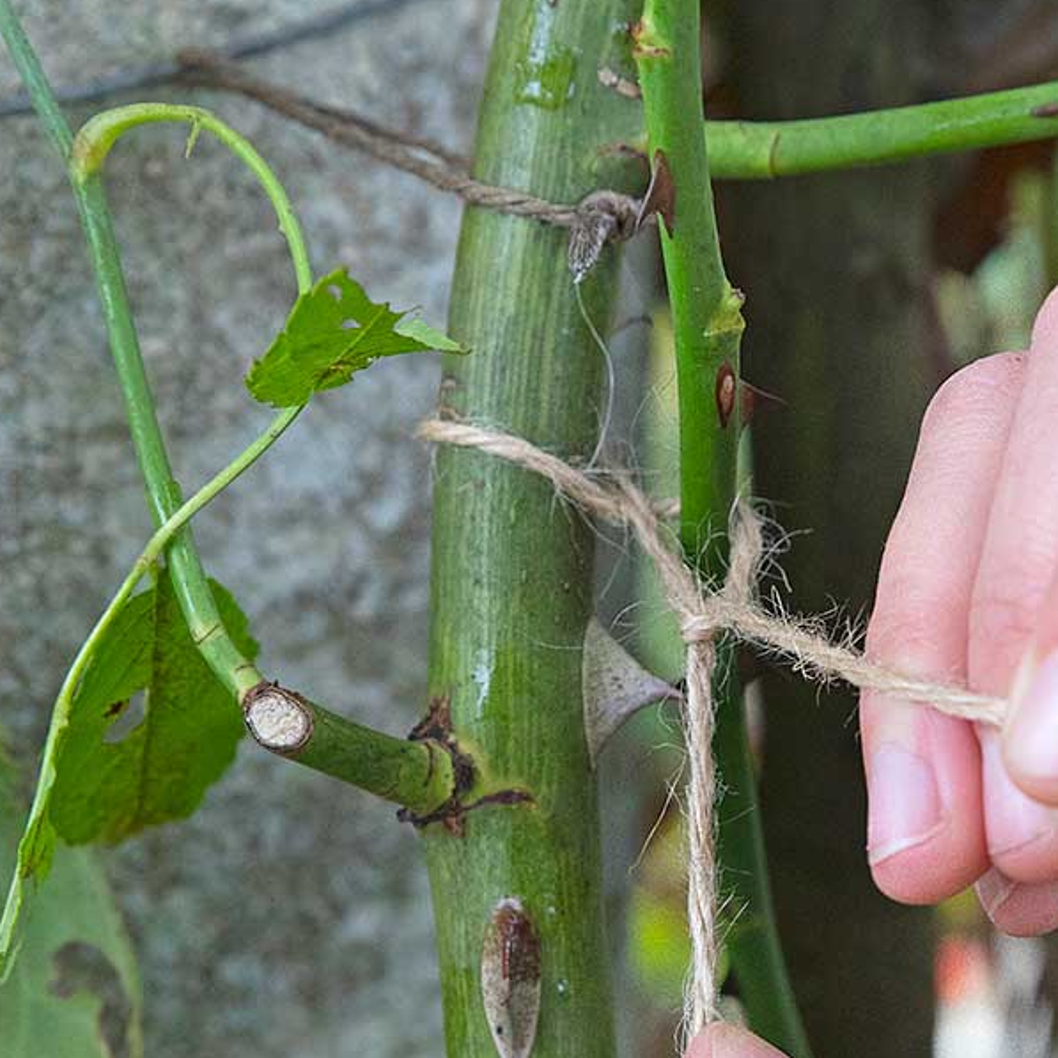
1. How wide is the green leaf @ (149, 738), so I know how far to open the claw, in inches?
0.6 inches
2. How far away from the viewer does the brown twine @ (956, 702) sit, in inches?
9.4 inches
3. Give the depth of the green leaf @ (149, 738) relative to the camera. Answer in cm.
27.7 centimetres
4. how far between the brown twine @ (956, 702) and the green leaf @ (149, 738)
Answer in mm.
84 millimetres
